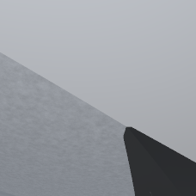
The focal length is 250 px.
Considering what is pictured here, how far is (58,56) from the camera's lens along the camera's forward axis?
36.4 cm

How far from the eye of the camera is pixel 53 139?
220.8 cm

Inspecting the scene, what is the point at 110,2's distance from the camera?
287 millimetres

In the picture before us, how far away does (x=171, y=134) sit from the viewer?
1.821ft

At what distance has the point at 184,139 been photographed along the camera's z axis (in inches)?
22.66

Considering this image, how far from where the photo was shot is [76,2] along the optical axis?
0.287 m

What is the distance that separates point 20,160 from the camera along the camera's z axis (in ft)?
8.995
